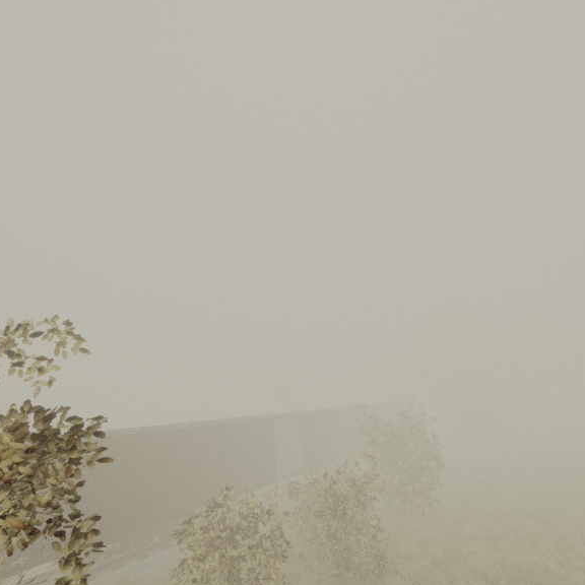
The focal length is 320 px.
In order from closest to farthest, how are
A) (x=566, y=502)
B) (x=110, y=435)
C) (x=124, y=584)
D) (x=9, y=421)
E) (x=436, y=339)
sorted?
(x=9, y=421)
(x=124, y=584)
(x=110, y=435)
(x=566, y=502)
(x=436, y=339)

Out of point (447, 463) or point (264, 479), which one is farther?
point (447, 463)

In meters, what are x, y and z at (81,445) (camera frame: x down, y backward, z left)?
(1.32, -2.69, 1.80)

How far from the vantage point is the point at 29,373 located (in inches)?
126

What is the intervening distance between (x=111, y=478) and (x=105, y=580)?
10.7ft

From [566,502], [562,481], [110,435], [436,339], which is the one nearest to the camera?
[110,435]

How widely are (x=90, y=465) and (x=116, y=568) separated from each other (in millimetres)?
13879

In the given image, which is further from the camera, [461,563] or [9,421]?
[461,563]

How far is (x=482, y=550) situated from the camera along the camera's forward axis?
37.0 feet

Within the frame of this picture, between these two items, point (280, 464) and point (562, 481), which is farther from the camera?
point (280, 464)

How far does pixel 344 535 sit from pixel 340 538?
29.5 inches

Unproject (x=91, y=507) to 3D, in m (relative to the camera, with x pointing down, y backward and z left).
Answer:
(8.05, -11.70, 7.48)

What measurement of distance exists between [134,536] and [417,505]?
41.2 ft

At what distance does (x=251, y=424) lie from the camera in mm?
19163

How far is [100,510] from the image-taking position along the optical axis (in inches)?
467

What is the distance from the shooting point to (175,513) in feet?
46.2

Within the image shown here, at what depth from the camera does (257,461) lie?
1872 cm

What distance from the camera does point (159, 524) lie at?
1397 cm

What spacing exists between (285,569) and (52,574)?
9.07 metres
